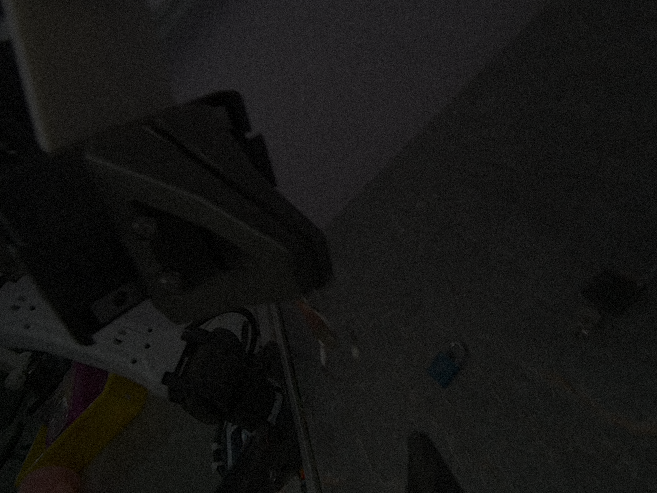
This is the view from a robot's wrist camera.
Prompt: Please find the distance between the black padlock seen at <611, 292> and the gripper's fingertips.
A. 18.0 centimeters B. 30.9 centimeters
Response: B.

